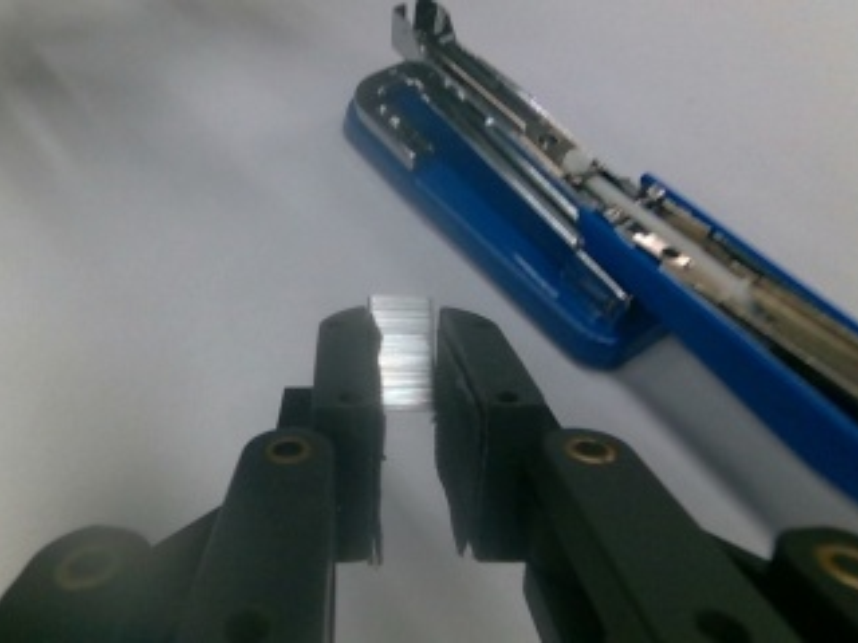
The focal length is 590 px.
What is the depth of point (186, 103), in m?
0.234
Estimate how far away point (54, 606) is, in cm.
5.3
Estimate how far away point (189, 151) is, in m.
0.217
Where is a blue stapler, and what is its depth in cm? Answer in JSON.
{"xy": [609, 258], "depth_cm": 14.9}
